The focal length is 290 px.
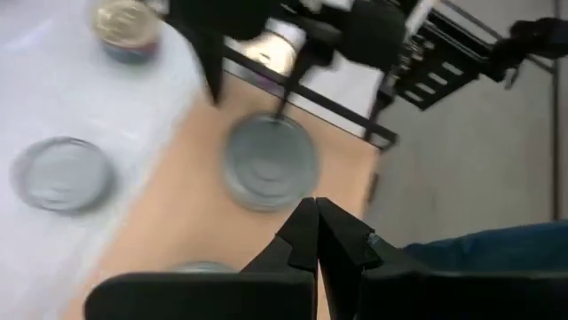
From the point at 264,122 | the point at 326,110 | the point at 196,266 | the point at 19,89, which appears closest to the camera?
the point at 196,266

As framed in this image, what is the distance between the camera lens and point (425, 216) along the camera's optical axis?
148.3 cm

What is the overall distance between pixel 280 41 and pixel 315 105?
200 mm

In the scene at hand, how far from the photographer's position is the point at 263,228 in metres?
0.256

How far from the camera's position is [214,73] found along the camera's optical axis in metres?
0.220

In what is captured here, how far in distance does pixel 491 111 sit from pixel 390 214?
116.2 cm

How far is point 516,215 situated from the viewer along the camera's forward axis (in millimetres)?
1693

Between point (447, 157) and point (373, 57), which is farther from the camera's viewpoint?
point (447, 157)

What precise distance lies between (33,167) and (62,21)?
236mm

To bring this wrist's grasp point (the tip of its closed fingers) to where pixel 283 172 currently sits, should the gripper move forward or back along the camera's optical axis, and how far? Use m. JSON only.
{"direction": "forward", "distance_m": 0.139}

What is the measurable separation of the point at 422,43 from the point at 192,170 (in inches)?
24.93

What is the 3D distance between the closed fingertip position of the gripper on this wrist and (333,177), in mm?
186

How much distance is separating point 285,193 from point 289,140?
48mm

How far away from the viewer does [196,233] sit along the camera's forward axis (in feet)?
0.786

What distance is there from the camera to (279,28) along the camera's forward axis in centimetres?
52.7

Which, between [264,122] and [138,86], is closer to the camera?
[264,122]

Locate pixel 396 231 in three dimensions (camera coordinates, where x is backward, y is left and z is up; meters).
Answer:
(-1.405, -0.539, -0.336)

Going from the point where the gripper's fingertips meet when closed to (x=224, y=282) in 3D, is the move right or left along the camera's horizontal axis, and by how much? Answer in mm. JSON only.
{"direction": "left", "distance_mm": 17}

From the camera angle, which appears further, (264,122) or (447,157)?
(447,157)

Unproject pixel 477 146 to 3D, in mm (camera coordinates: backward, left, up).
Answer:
(-1778, -1196, 104)

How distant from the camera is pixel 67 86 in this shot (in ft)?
1.281

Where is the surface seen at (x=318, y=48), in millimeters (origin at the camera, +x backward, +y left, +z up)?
(-188, -21, 75)

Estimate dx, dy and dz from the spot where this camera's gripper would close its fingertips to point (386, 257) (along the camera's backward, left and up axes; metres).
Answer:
(0.047, -0.012, -0.001)

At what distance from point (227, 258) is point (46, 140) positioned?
305 mm

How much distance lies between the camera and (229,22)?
13.6 cm

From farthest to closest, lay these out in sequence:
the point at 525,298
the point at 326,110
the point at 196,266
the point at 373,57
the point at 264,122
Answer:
the point at 326,110 > the point at 264,122 > the point at 196,266 > the point at 373,57 > the point at 525,298

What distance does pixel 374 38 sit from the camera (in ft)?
0.540
